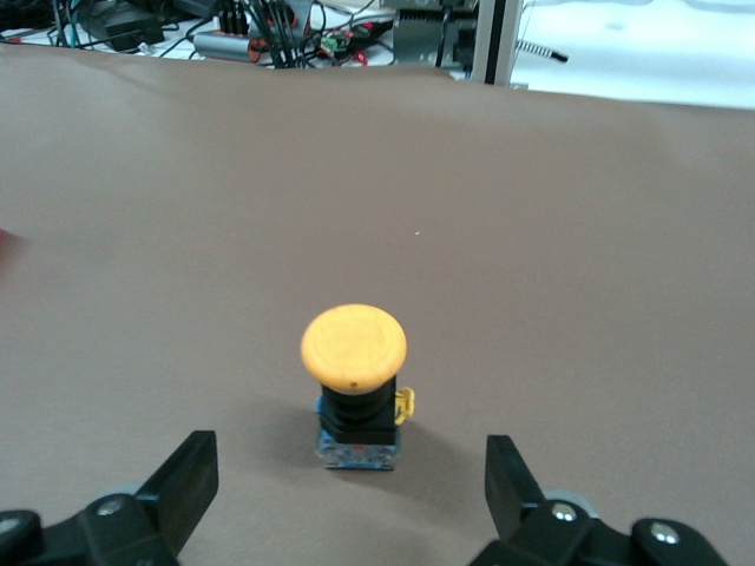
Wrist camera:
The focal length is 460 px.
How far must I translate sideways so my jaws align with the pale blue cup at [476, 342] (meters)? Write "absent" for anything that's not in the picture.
absent
